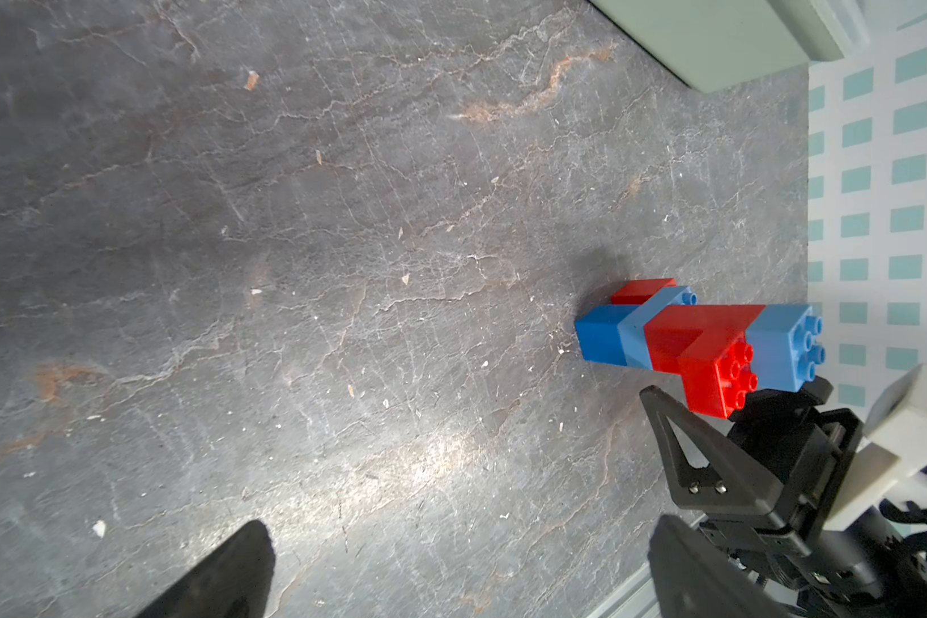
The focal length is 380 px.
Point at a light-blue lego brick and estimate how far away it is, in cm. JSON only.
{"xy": [788, 355], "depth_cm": 19.4}
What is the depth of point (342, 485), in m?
0.202
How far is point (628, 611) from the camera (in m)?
0.350
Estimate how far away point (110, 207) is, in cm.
14.8
